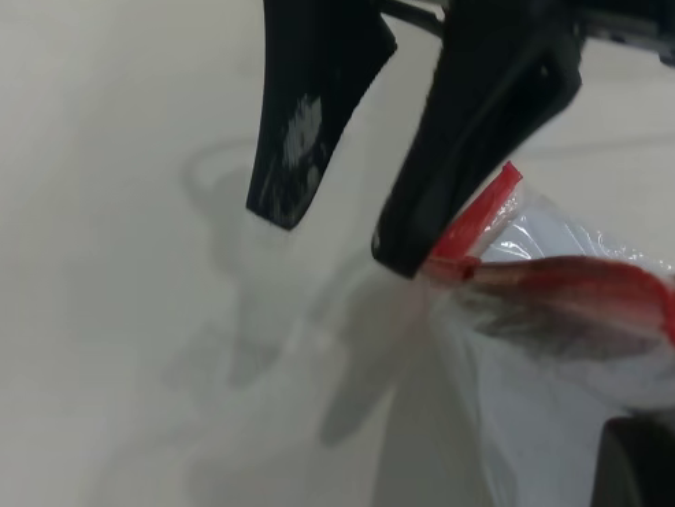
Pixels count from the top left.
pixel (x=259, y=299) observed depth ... 0.336 metres
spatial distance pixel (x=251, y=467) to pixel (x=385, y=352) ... 0.068 metres
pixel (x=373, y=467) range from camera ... 0.293 metres
